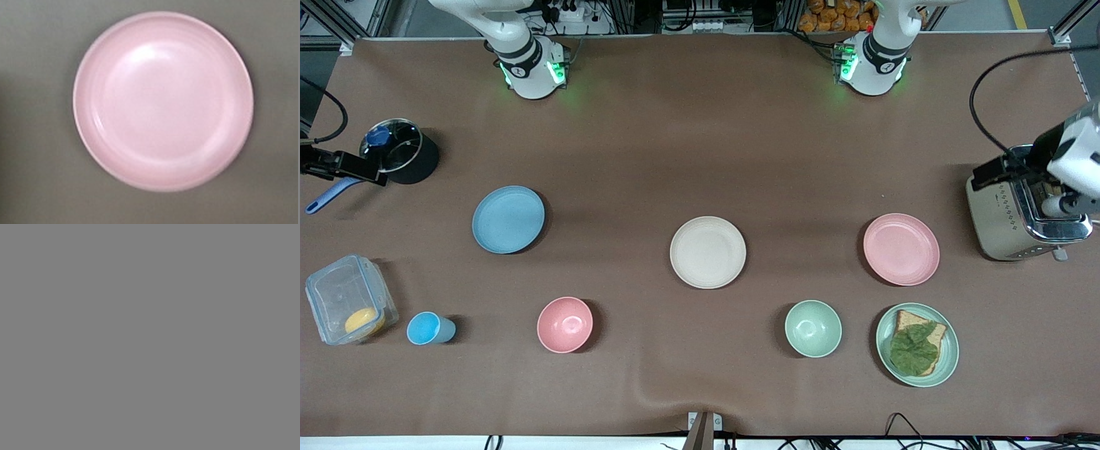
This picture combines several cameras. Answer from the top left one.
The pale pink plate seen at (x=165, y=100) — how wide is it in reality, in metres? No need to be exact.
0.20m
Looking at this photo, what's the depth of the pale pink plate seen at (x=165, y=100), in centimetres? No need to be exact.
55cm
